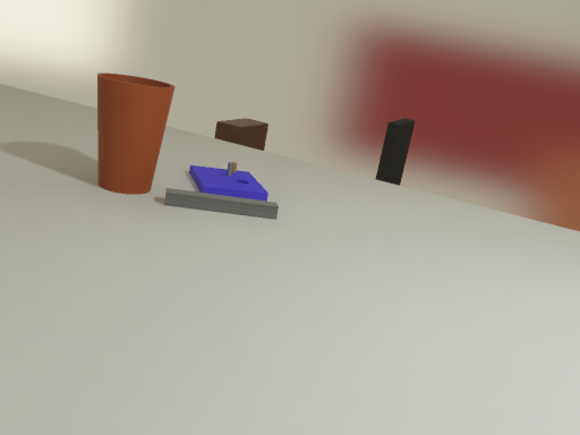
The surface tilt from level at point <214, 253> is 0°.
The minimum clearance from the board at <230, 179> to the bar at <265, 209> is 3.8 cm.
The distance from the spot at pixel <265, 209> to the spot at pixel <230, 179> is 9.6 cm.
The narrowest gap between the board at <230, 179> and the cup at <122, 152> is 4.7 cm.
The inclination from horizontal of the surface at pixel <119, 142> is 84°.
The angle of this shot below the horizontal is 16°.
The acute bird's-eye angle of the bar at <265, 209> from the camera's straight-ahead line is 78°.
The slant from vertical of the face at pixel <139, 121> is 6°.
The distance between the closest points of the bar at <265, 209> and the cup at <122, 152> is 2.2 cm.
